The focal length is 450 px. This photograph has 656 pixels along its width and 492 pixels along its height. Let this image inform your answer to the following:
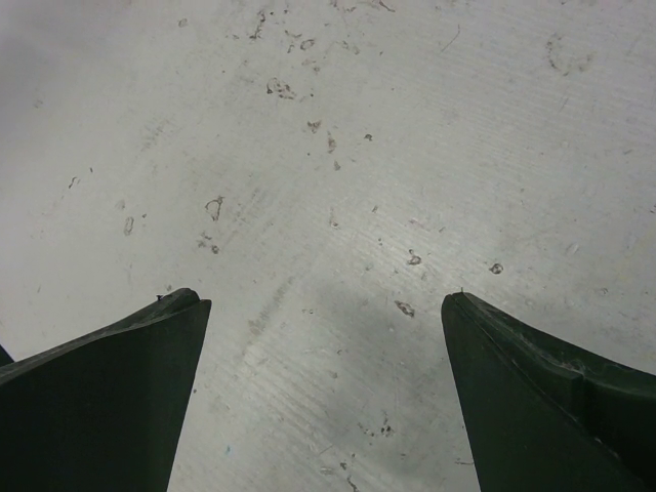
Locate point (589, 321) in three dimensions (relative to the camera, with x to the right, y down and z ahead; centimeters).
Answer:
(10.9, 3.1, 18.2)

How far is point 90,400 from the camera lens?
0.262 ft

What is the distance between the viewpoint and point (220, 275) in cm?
24.2

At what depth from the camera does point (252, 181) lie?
0.251 m

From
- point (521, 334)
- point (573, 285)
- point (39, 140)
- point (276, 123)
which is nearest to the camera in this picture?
point (521, 334)

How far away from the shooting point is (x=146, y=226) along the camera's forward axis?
267 millimetres

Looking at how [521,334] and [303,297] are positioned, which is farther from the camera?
[303,297]

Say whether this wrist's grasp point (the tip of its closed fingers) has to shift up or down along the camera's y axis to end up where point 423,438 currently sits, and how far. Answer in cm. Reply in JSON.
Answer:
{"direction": "down", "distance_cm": 6.5}

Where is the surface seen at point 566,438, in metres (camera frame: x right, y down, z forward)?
(0.040, 0.032, 0.074)

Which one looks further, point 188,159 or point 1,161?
point 1,161

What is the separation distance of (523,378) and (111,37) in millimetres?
351

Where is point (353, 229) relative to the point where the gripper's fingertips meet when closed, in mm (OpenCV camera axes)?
(14, -27, 76)

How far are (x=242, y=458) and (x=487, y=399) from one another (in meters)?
0.145

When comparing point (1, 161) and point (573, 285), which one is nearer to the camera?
point (573, 285)

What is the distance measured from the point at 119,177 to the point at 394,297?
192 millimetres

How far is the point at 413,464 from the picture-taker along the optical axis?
18.9 centimetres

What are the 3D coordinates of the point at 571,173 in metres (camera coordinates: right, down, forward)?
(0.110, -0.033, 0.199)

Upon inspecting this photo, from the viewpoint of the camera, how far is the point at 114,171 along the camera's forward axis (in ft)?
0.939

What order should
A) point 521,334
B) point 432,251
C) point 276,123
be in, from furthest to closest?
point 276,123 → point 432,251 → point 521,334

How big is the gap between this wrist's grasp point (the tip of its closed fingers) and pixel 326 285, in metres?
0.073

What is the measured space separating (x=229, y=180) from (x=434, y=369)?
0.495 ft

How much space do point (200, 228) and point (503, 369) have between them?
0.640 feet

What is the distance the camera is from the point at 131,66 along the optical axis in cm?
30.6

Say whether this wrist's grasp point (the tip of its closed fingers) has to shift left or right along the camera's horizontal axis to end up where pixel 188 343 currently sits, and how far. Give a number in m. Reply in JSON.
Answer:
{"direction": "left", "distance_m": 0.040}

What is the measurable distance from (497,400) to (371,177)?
146mm

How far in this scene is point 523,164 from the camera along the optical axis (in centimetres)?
20.7

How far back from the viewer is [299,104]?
0.836ft
